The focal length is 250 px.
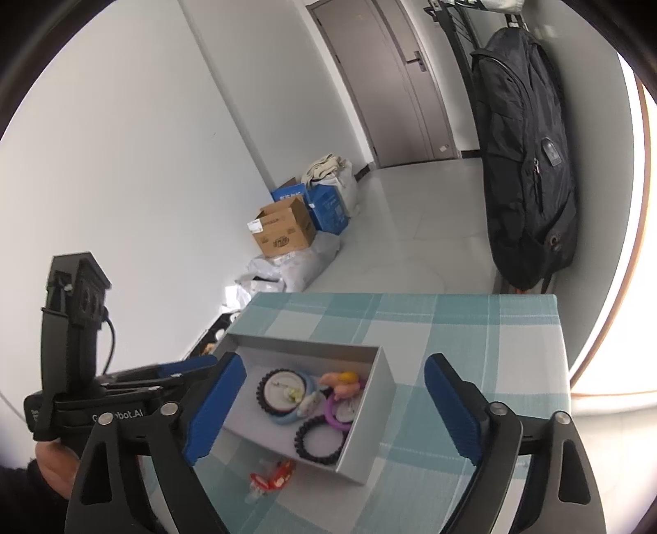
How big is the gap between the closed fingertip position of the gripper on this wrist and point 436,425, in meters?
0.117

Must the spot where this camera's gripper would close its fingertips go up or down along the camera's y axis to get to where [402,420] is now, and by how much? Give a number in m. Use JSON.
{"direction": "down", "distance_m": 0.076}

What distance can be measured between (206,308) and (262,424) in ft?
3.282

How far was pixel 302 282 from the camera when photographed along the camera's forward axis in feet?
3.751

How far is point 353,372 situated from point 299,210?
3.543ft

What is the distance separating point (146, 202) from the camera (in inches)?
31.10

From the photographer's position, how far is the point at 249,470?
7.27 inches

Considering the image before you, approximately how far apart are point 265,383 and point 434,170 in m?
2.158

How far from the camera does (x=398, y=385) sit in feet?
0.700

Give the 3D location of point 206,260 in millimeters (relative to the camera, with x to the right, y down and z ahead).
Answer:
(-595, -117, 1063)

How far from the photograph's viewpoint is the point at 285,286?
120.8cm

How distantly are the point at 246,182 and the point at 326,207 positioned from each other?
0.466 metres

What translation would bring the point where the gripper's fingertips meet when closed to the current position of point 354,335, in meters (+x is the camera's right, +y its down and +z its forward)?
(0.022, 0.020, 0.156)

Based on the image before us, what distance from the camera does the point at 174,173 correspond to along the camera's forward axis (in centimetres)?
87.5

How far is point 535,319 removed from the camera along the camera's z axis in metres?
0.194

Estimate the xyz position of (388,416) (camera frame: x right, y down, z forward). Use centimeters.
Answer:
(4.5, 11.0, 19.0)

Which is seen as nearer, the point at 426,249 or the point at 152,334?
the point at 152,334

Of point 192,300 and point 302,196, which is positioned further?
point 302,196

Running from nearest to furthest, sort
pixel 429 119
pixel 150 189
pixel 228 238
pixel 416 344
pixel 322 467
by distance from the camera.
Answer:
pixel 322 467 < pixel 416 344 < pixel 150 189 < pixel 228 238 < pixel 429 119

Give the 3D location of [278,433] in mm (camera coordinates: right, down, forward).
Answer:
(-54, 142, 211)

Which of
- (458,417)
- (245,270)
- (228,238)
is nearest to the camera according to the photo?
(458,417)

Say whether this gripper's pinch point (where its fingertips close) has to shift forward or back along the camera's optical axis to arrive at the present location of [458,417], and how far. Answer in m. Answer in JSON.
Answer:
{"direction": "back", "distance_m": 0.059}

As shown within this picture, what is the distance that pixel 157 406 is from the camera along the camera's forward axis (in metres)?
0.095

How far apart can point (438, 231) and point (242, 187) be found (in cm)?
102.5

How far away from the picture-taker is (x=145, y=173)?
2.486 feet

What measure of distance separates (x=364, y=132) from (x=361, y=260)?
5.628 feet
